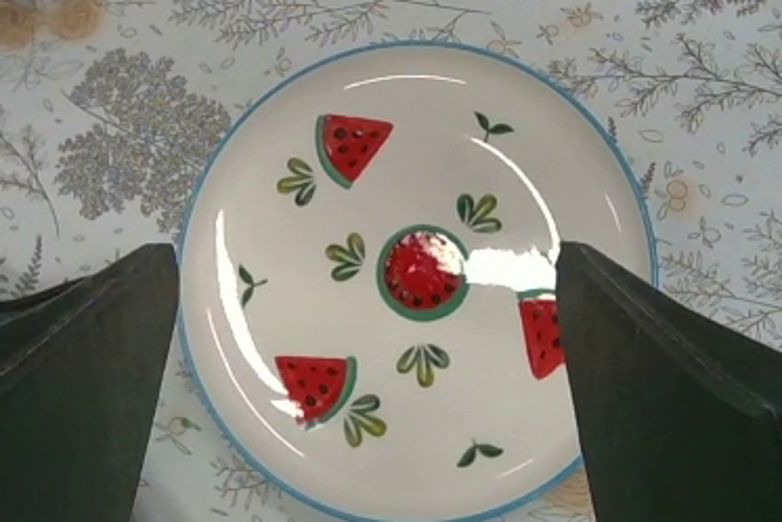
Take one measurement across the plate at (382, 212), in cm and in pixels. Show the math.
True size ~ 20.4 cm
Opposite edges: (313, 502), (498, 57)
Size in pixels = sqrt((498 - 313)**2 + (502 - 57)**2) = 482 px
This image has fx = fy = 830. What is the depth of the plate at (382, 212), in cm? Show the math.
Depth = focal length * true size / size in pixels = 830 * 20.4 / 482 = 35.1 cm
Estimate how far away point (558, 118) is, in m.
0.357
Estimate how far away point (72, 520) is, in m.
0.100
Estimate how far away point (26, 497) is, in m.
0.087
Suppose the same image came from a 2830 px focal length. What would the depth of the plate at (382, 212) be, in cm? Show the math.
Depth = focal length * true size / size in pixels = 2830 * 20.4 / 482 = 119.8 cm
